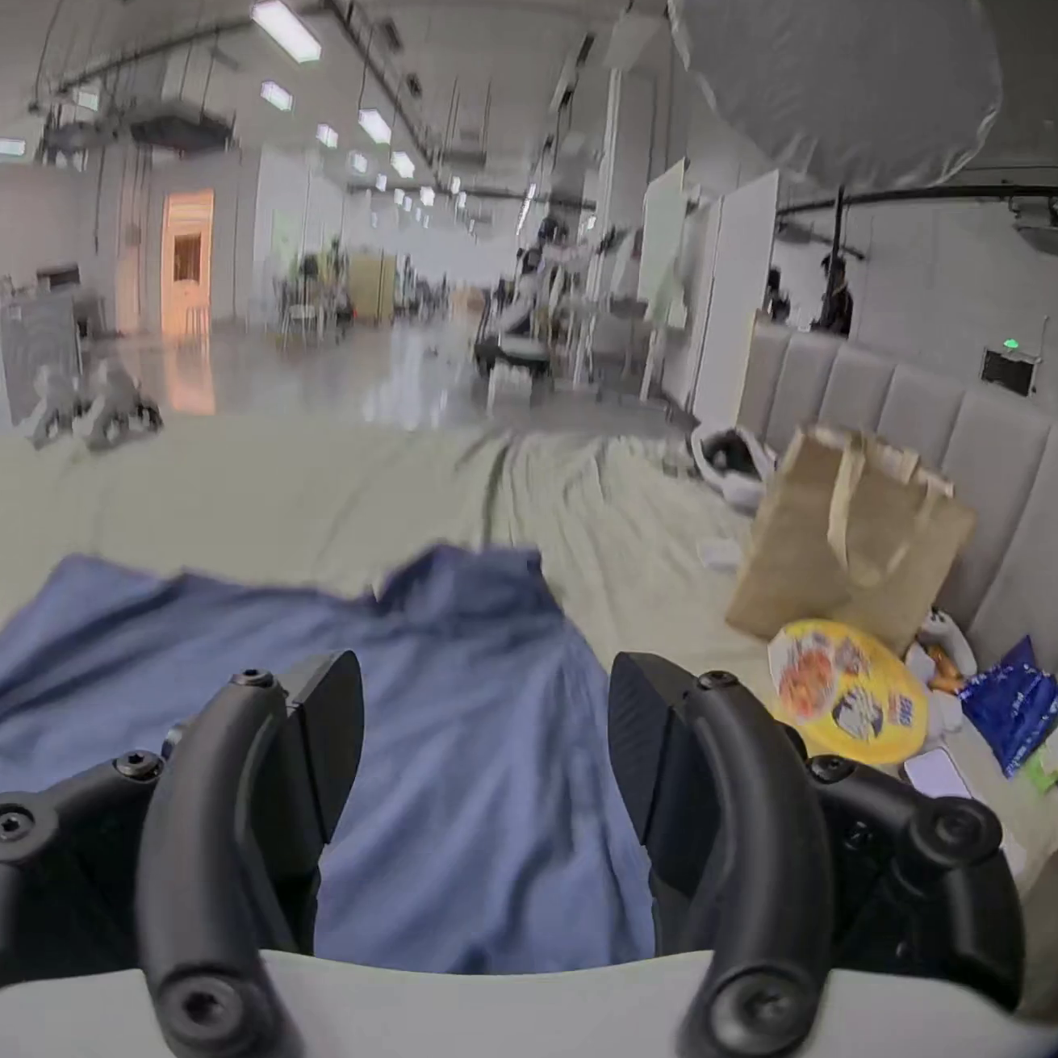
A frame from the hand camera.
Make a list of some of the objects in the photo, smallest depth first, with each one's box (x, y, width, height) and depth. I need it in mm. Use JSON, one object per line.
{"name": "brown paper bag", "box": [726, 427, 250, 231], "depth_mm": 313}
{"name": "white board", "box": [690, 172, 89, 254], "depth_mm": 2821}
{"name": "white board", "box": [662, 202, 59, 207], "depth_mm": 3338}
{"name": "white board", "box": [638, 161, 48, 148], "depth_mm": 3499}
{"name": "ceiling air conditioner", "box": [124, 98, 109, 57], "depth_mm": 4201}

